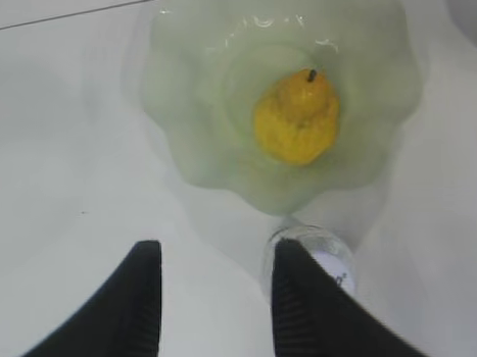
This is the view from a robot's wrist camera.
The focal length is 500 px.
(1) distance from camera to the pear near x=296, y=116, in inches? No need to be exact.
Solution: 14 in
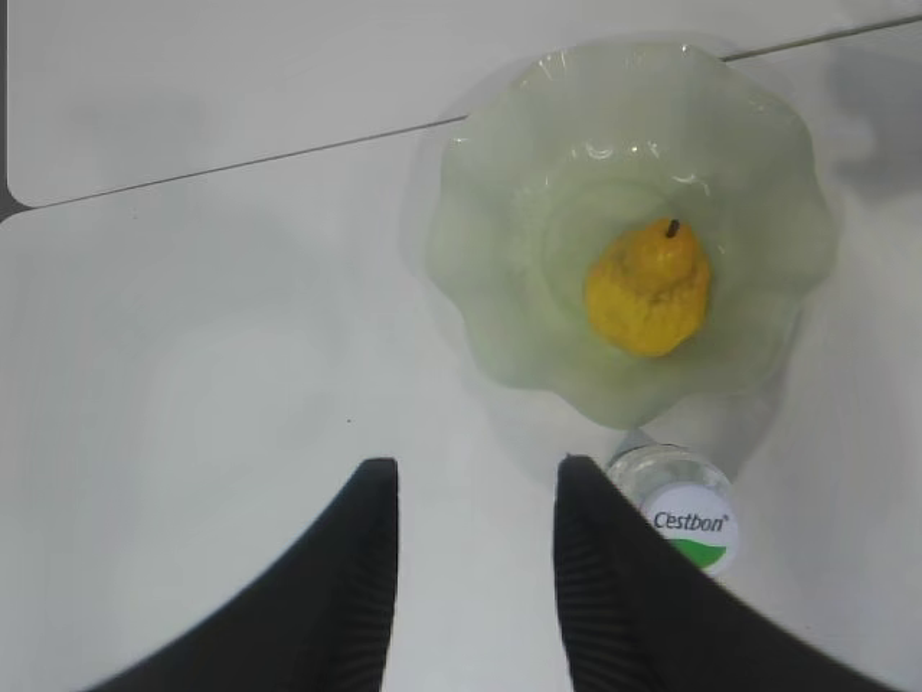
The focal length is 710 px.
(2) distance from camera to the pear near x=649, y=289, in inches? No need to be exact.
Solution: 14 in
